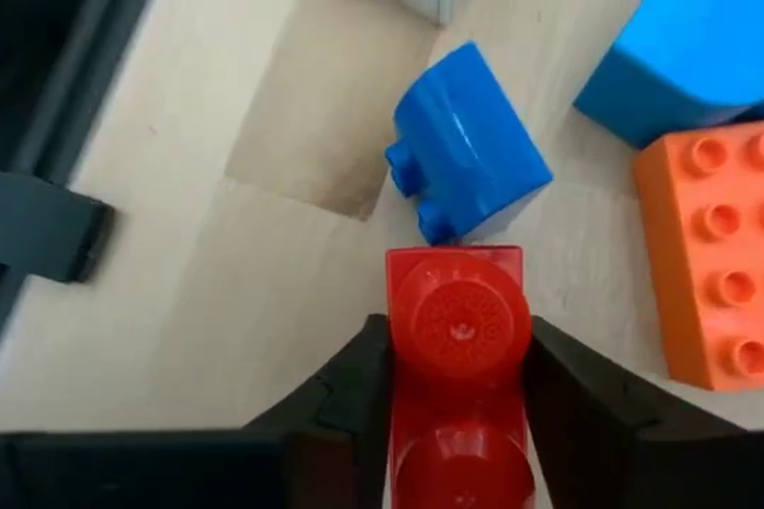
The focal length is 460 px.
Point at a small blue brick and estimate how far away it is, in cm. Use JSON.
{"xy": [466, 160], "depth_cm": 8.9}
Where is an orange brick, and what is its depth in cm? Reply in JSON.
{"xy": [751, 337], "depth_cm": 10.4}
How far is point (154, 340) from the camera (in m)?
0.13
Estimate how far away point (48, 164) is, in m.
0.14
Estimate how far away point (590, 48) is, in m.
0.14
